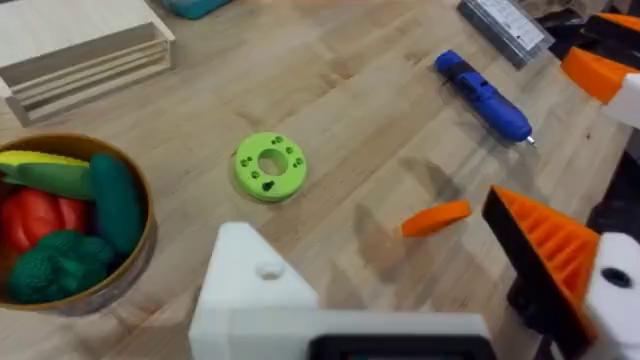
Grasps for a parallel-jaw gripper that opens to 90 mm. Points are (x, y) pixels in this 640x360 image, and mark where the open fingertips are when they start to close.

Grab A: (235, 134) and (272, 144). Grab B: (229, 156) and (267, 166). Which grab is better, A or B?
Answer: B

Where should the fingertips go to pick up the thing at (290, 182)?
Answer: [[268, 169], [307, 187]]

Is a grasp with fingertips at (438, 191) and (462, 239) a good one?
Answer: Yes

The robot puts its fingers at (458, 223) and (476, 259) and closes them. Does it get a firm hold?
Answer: No

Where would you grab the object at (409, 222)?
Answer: [[437, 200], [443, 232]]

